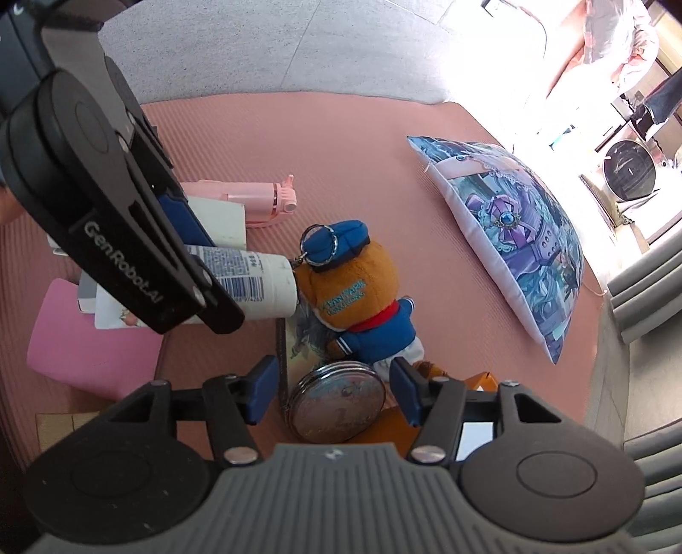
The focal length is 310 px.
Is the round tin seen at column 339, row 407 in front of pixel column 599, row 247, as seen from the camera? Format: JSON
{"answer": true}

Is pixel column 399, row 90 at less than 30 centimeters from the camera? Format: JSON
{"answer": false}

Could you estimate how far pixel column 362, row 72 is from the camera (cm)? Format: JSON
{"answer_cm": 51.3}

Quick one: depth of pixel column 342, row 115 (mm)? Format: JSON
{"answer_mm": 482}

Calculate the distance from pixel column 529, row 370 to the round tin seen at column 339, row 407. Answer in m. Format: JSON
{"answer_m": 0.314}

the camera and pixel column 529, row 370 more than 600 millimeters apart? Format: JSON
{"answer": false}

